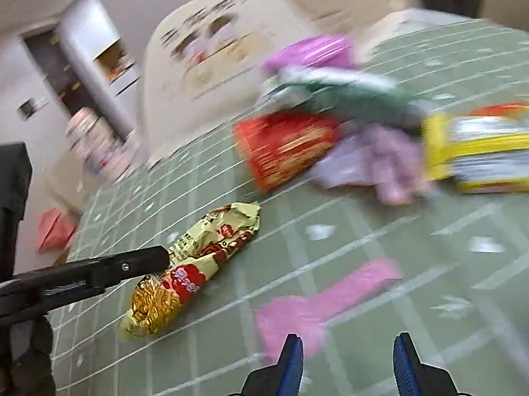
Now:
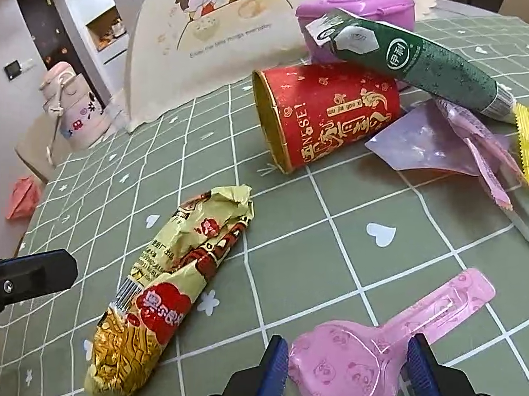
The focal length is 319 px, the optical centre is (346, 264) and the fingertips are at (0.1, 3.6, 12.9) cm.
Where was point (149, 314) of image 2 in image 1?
[177, 283]
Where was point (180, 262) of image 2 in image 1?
[202, 252]
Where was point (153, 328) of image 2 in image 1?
[178, 292]
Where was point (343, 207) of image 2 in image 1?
[294, 216]
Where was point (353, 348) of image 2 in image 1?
[295, 313]
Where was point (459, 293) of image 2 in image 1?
[370, 269]
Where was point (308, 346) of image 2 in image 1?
[268, 314]
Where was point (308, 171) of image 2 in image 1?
[279, 191]
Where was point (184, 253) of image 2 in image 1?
[206, 246]
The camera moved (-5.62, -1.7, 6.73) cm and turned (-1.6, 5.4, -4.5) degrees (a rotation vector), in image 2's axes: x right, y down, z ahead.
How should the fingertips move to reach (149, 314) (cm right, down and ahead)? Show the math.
In image 1: (177, 283)
Lens distortion: too large to triangulate
Depth by eye ≈ 13.0 cm
Right of the camera ≈ -9.4 cm
Down from the camera ≈ 2.4 cm
From the fingertips = (right, down, depth) - fingertips = (-9.4, 2.4, 13.0) - (0.1, 3.6, 12.9) = (-9.5, -1.2, 0.1) cm
Between the fingers? no
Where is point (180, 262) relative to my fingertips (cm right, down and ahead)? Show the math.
In image 1: (202, 252)
Lens distortion: too large to triangulate
Depth by eye ≈ 14.9 cm
Right of the camera ≈ -8.6 cm
Down from the camera ≈ -0.1 cm
From the fingertips = (right, down, depth) - fingertips = (-8.6, -0.1, 14.9) - (0.1, 3.6, 12.9) = (-8.7, -3.7, 2.0) cm
Between the fingers? no
